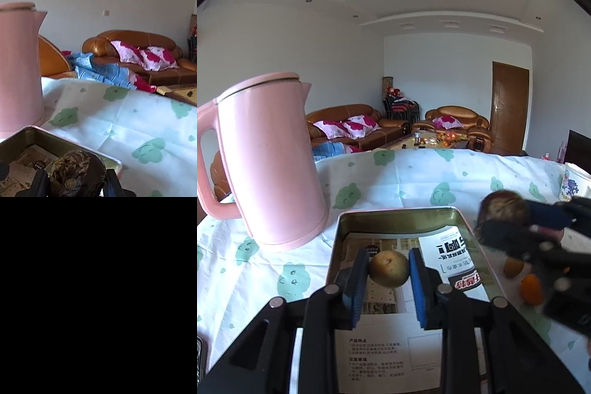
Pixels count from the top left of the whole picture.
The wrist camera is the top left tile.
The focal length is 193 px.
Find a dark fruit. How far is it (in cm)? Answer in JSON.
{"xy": [76, 188], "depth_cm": 9.8}
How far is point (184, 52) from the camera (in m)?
3.485
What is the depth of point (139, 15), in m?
2.749
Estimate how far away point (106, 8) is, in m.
2.477
